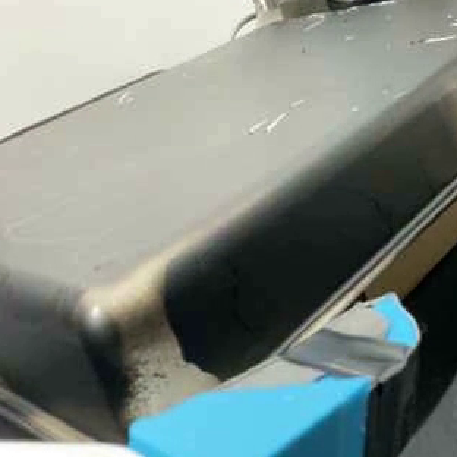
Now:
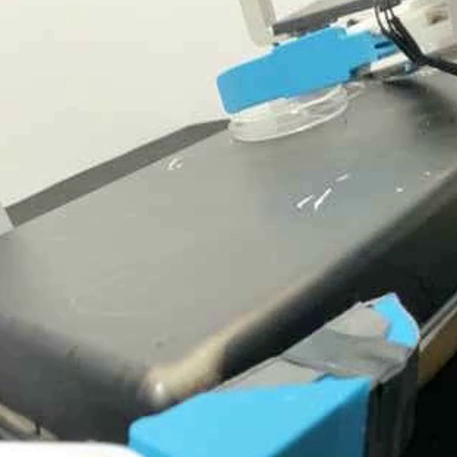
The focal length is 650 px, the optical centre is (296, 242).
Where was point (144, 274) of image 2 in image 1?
[85, 202]
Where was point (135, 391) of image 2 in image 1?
[70, 315]
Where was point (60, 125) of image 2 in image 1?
[13, 69]
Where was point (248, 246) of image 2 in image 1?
[196, 171]
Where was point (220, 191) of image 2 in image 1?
[171, 120]
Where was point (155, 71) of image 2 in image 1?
[112, 12]
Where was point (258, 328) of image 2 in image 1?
[202, 249]
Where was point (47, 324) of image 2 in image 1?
out of view
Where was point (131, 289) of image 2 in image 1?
[70, 216]
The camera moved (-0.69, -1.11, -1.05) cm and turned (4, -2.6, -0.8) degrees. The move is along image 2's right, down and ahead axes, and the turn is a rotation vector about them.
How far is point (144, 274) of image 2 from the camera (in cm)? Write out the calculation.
In image 1: (85, 202)
Lens distortion: small
Corrected for the turn = (85, 202) rotated by (-4, 2.6, 0.8) degrees = (118, 245)
Parallax in y = 245 - 274 = -29 px
Pixels from centre = 245 - 242 = 3 px
Depth = (focal length * move down - pixels from centre * move ahead) / parallax = (650 * (-1.11) - 3 * (-1.05)) / (-29) = (-721.5 - (-3.15)) / (-29) = -718.35 / (-29) = 24.8 cm
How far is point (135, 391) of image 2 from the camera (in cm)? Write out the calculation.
In image 1: (70, 315)
Lens distortion: small
Corrected for the turn = (70, 315) rotated by (-4, 2.6, 0.8) degrees = (99, 357)
Parallax in x = 99 - 135 = -36 px
Pixels from centre = 99 - 296 = -197 px
Depth = (focal length * move right - pixels from centre * move ahead) / parallax = (650 * (-0.69) - (-197) * (-1.05)) / (-36) = (-448.5 - 206.85) / (-36) = -655.35 / (-36) = 18.2 cm
